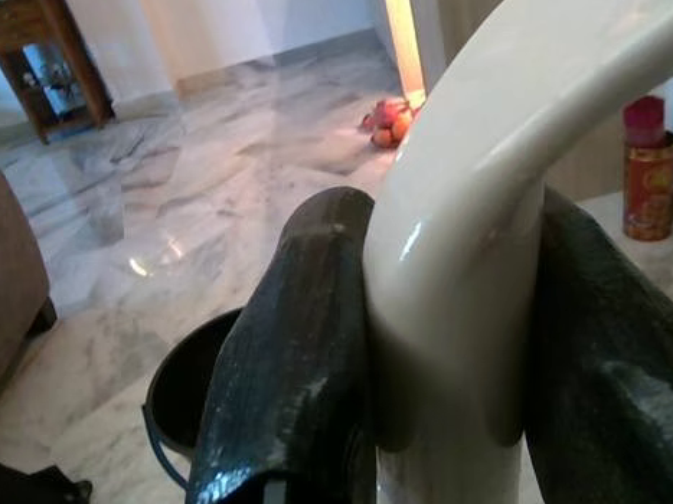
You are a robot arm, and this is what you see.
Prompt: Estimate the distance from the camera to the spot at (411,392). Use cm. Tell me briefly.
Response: Close to 6.7cm.

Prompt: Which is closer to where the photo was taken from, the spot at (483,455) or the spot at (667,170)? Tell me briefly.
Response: Closer: the spot at (483,455)

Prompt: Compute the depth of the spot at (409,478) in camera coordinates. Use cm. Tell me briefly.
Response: Close to 8.1cm.

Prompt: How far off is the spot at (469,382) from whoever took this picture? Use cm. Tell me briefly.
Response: 6.5cm or so.

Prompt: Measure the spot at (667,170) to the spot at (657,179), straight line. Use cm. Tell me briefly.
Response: About 2.4cm apart.

